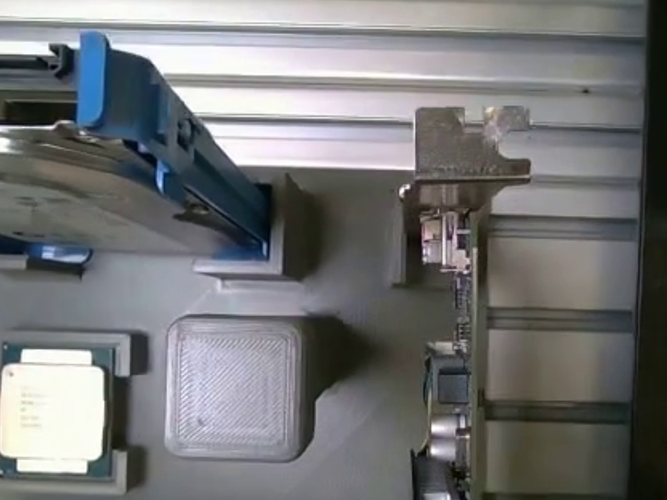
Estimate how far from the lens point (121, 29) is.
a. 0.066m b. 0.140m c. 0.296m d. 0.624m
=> c
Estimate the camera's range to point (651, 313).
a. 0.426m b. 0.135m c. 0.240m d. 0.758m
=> c
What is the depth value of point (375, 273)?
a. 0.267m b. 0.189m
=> a
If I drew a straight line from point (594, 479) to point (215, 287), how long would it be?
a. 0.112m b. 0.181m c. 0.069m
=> b
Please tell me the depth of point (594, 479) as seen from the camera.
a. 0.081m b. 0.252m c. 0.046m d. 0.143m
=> b
